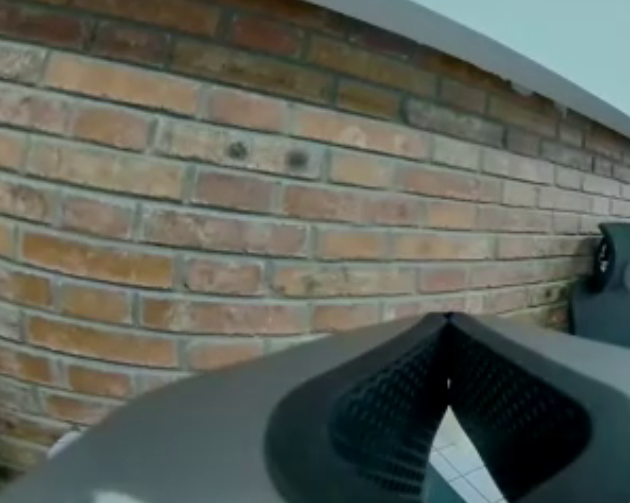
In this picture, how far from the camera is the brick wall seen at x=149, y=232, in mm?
That's 450 mm.
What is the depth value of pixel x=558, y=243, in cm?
The depth is 61.5 cm.
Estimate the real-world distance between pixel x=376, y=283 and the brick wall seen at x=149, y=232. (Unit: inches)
That's roughly 13.2 in.
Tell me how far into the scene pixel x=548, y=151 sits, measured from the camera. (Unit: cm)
55.9 cm or so.
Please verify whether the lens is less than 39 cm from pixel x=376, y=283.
no
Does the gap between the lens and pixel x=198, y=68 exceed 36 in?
no
